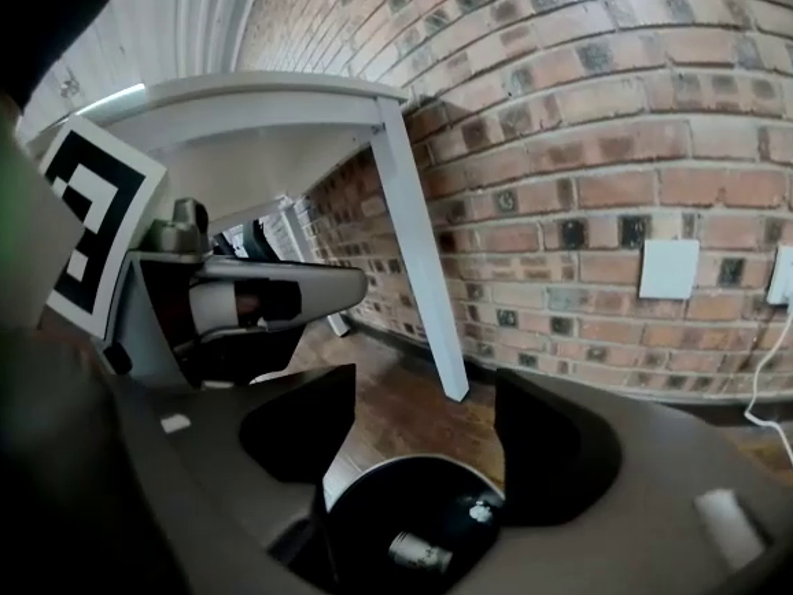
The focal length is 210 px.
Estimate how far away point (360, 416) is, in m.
0.539
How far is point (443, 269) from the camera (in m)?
0.466
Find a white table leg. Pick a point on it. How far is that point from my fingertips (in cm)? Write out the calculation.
Where the fingertips would meet: at (415, 367), depth ≈ 10.7 cm
White table leg: at (393, 150), depth ≈ 31.0 cm
Forward = object depth − fingertip depth = 31.0 − 10.7 = 20.3 cm
Right of the fingertips ≈ -5.1 cm
Down from the fingertips ≈ -25.0 cm
Distance = √(forward² + right² + down²) = √(20.3² + (-5.1)² + (-25.0)²) = 32.6 cm
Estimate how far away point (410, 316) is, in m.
0.631
